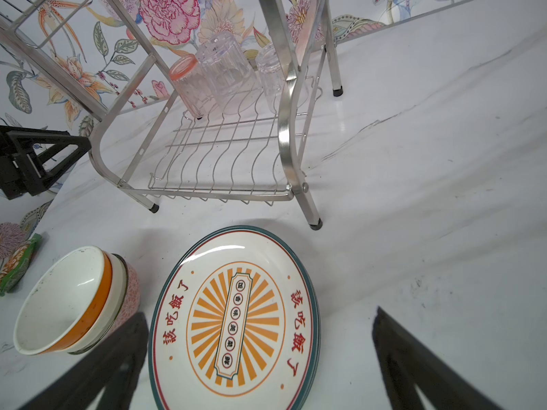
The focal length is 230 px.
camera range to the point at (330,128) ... 0.36 metres
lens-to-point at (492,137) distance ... 0.27 metres
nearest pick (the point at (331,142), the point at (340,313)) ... the point at (340,313)
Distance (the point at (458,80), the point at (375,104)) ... 0.10 metres
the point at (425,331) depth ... 0.22 metres
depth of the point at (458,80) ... 0.32 metres
